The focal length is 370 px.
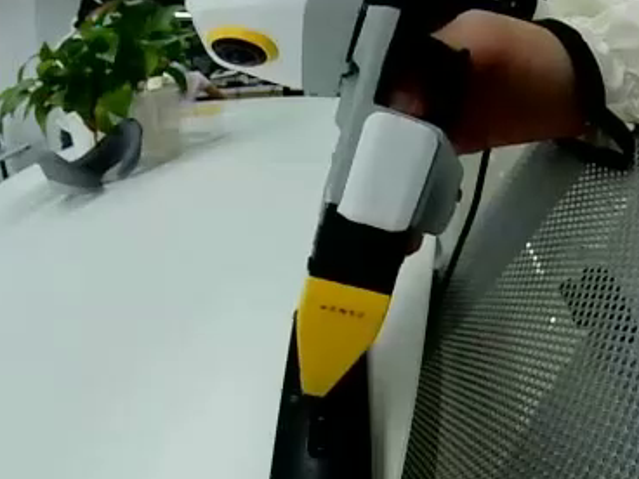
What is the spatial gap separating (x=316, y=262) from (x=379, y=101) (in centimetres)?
5.0

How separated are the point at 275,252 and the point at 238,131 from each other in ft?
1.768

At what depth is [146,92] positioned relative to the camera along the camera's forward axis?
510 mm

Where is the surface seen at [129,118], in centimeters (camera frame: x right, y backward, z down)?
(-29.4, -50.6, -20.5)

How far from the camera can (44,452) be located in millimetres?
118

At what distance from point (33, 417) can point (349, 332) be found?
176 millimetres

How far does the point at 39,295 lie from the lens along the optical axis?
238 mm

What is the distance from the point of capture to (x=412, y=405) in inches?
5.72

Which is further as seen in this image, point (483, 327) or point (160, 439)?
point (483, 327)

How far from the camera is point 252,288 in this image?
23.3cm

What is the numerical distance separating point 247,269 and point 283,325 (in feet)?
0.220

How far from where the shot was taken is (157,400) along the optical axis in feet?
0.501

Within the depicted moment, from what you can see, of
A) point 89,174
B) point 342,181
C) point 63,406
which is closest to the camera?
point 342,181

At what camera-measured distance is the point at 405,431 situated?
0.436 feet

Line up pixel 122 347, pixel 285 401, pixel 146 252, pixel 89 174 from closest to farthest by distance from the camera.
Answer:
pixel 285 401 → pixel 122 347 → pixel 146 252 → pixel 89 174

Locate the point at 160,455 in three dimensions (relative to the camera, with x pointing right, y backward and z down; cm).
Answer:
(-6.9, -12.6, 8.8)

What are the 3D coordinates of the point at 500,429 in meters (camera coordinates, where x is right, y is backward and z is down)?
(0.073, -0.118, 0.072)

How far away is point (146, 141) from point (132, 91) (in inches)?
3.58

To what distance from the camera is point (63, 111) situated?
1.597ft

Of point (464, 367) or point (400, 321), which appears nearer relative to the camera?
point (464, 367)

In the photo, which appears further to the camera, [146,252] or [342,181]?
[146,252]

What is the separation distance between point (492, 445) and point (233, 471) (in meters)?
0.106

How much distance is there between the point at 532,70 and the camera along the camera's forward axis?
12.1 centimetres
